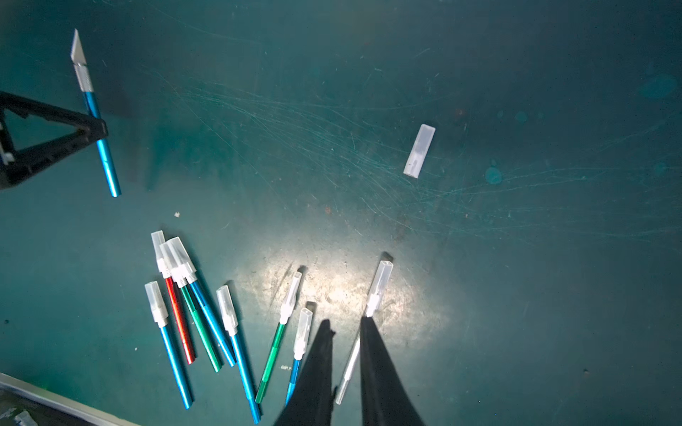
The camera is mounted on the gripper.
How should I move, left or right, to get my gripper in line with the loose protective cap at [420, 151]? right
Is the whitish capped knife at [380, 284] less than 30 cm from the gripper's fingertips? yes
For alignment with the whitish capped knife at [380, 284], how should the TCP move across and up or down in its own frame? right 3.5 cm, down 7.2 cm
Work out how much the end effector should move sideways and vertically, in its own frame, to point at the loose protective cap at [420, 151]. right 6.3 cm, up 3.3 cm
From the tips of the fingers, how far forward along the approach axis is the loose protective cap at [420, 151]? 13.2 cm
